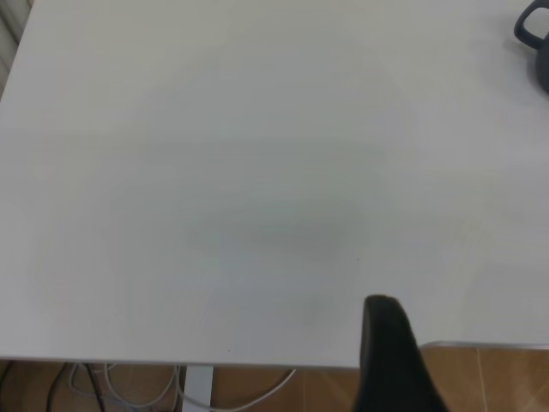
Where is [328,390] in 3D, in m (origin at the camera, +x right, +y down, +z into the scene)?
(0.139, 0.518, 1.538)

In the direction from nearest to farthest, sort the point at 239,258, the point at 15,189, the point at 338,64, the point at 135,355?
the point at 135,355
the point at 239,258
the point at 15,189
the point at 338,64

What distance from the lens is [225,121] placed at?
1.925 ft

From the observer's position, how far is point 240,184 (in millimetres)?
552

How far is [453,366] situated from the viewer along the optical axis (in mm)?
1546

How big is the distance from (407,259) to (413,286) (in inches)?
1.07

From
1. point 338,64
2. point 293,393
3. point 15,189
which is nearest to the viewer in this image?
point 15,189

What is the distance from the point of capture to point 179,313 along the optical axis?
494 millimetres

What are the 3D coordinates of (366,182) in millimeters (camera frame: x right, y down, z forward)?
(90, -31, 549)

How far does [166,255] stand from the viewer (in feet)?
1.707

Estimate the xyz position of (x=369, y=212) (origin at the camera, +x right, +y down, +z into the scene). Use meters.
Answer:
(0.090, 0.000, 0.534)

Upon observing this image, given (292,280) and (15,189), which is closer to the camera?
(292,280)

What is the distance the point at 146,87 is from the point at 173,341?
0.973 feet

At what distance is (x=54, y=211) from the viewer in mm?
544

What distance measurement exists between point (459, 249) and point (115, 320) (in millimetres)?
335

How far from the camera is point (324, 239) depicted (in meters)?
0.522

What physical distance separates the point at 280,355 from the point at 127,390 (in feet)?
4.276

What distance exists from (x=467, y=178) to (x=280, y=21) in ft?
0.970

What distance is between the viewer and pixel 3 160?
57.2 centimetres

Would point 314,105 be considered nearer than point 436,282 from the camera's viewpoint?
No

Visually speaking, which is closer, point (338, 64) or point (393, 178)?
point (393, 178)

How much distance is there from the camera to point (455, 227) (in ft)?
1.720
